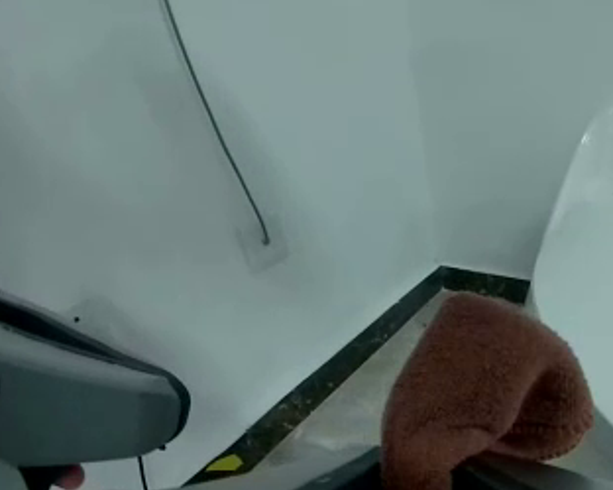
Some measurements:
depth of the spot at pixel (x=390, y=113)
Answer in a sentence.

That's 764 millimetres.

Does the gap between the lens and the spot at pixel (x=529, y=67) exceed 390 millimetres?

Yes.

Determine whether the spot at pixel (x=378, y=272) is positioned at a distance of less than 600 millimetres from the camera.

No.

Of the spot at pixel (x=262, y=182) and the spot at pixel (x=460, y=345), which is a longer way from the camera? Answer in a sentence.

That's the spot at pixel (x=262, y=182).

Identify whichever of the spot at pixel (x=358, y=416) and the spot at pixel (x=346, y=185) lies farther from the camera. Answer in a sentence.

The spot at pixel (x=346, y=185) sits farther back.

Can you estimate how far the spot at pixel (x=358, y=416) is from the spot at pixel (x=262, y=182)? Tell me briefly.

Around 525 millimetres.

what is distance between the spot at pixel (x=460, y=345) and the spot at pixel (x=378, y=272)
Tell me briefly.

Around 738 millimetres.

